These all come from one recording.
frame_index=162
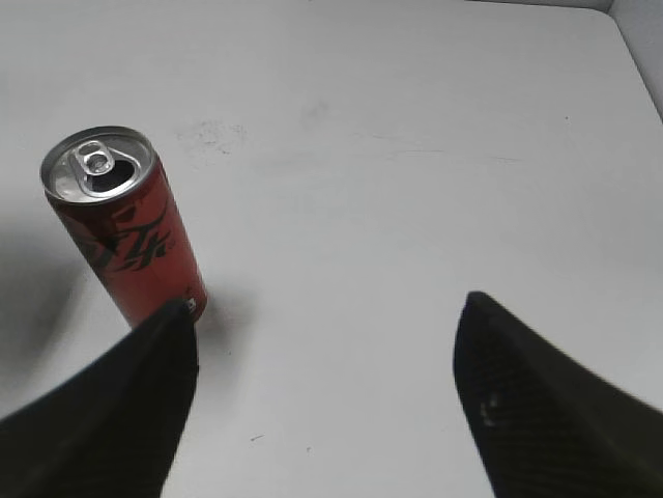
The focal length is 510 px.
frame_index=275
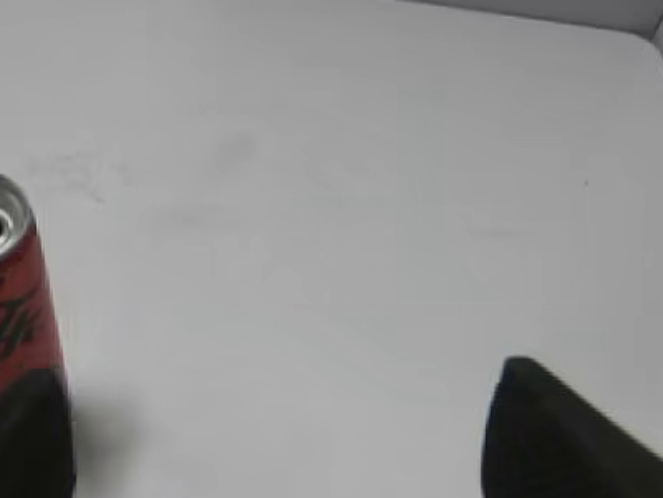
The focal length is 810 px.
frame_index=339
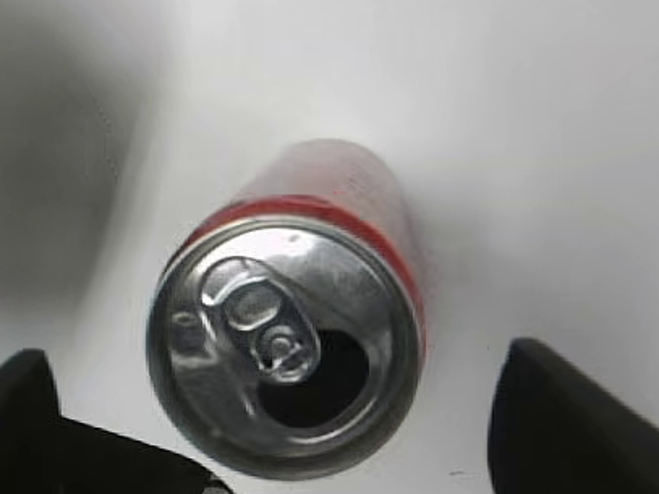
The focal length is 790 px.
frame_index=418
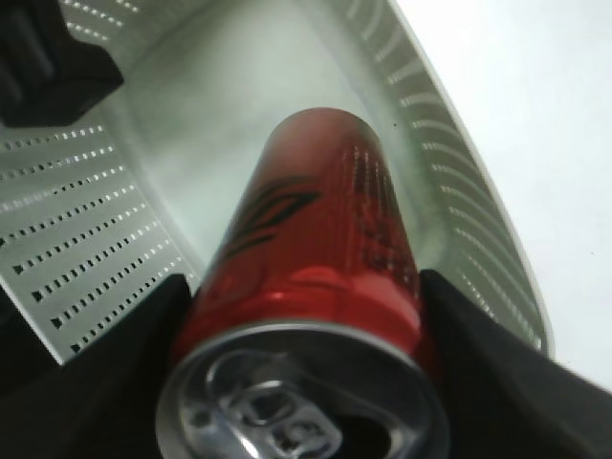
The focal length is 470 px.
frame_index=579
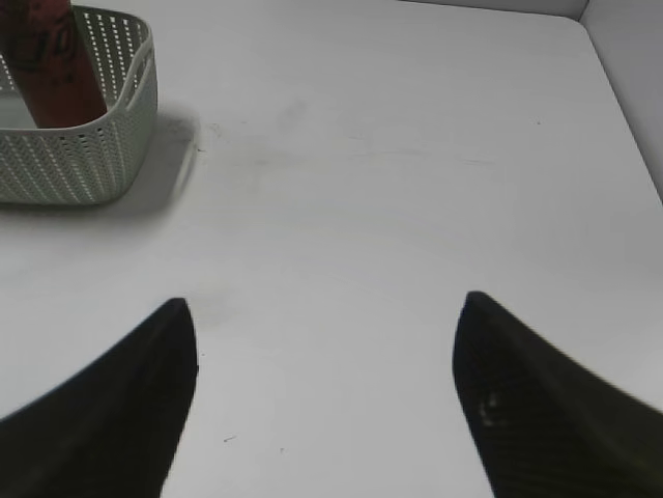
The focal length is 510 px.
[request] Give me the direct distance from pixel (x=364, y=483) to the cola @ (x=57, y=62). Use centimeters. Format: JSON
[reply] {"result_cm": 32}
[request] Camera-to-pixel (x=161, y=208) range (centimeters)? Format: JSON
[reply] {"result_cm": 39}
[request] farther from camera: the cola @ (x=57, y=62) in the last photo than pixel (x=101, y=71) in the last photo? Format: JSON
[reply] {"result": false}
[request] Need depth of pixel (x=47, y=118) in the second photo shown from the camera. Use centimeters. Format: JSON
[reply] {"result_cm": 53}
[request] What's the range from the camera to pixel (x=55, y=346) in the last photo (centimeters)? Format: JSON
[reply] {"result_cm": 32}
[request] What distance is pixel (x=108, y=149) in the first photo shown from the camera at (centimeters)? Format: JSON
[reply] {"result_cm": 25}
